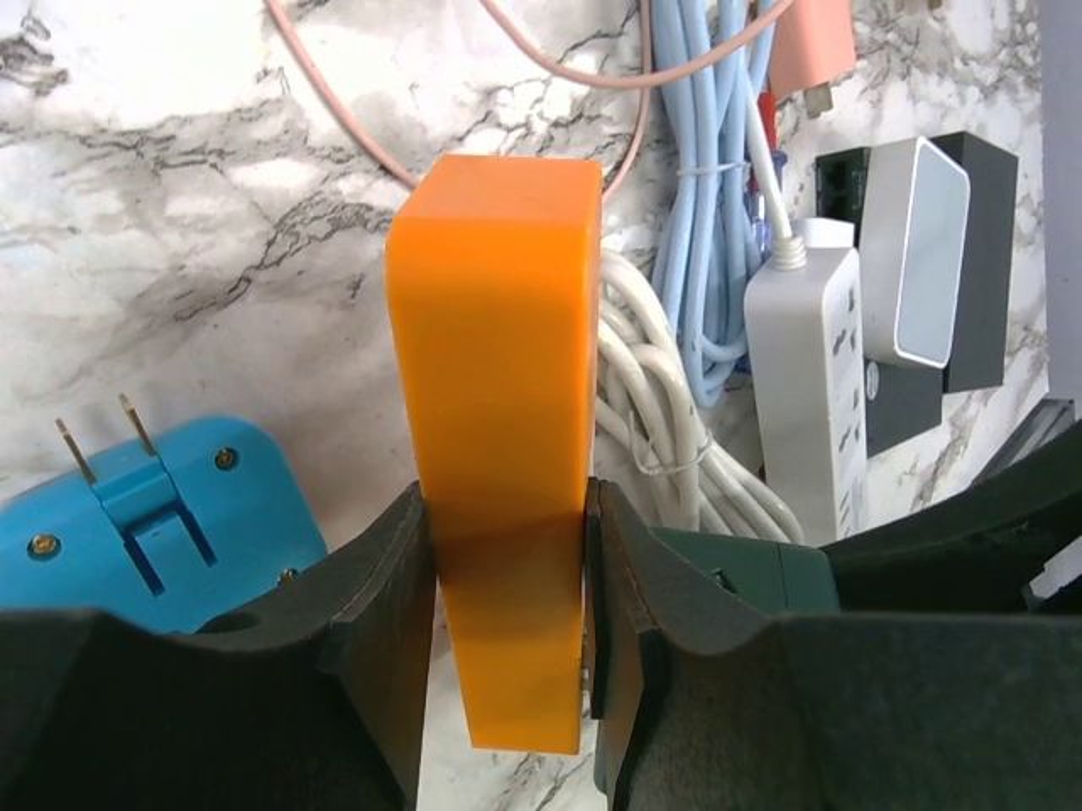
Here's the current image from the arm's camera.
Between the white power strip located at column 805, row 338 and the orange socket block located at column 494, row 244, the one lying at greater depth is the white power strip.
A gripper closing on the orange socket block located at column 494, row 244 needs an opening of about 31 millimeters.
